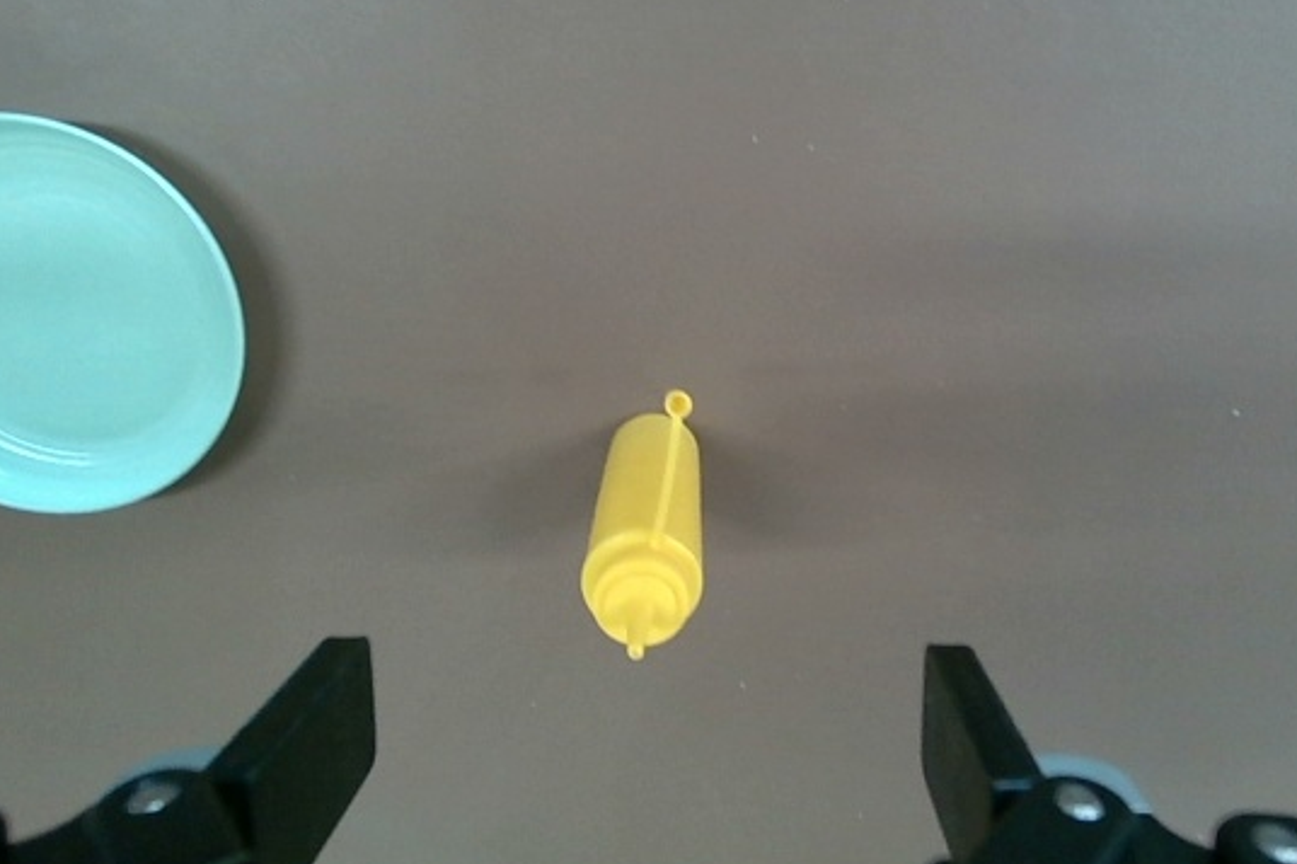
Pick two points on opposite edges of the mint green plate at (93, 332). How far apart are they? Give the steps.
Actual span ≈ 19.0 cm
Edges: (91, 134), (91, 509)
Span in the image = 509 - 134 = 375 px
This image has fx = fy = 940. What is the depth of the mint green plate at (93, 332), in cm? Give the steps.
Distance = focal length · actual span / span in the image = 940 · 19.0 / 375 = 47.6 cm
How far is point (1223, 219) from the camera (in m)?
0.482
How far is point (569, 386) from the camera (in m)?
0.492
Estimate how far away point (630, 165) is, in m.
0.464
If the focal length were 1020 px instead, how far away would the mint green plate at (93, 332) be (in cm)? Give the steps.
Distance = focal length · actual span / span in the image = 1020 · 19.0 / 375 = 51.7 cm
